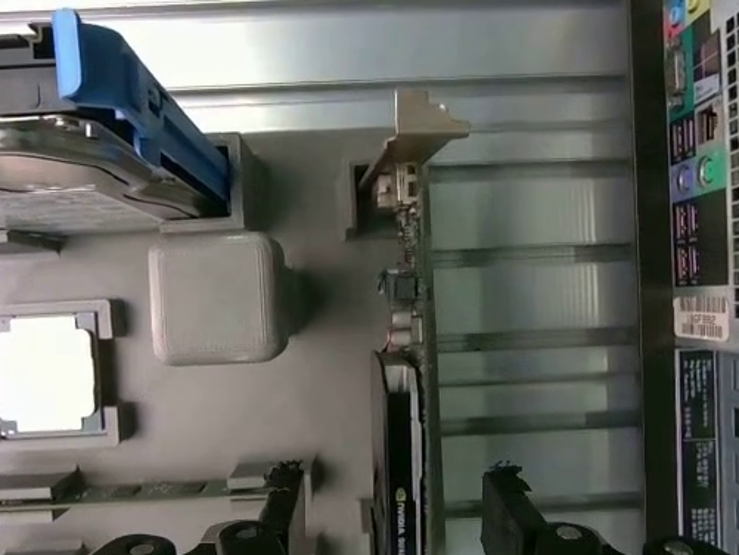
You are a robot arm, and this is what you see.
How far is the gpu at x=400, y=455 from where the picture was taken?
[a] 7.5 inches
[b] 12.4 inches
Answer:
a
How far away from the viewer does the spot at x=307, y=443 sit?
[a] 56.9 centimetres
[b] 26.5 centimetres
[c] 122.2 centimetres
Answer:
b
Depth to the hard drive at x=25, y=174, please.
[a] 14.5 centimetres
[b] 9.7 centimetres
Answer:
a
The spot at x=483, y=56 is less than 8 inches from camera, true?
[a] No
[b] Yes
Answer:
a
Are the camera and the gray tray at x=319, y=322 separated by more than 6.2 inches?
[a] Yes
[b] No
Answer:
a
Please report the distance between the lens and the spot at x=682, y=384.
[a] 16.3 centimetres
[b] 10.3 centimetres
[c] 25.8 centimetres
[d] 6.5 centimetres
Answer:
c
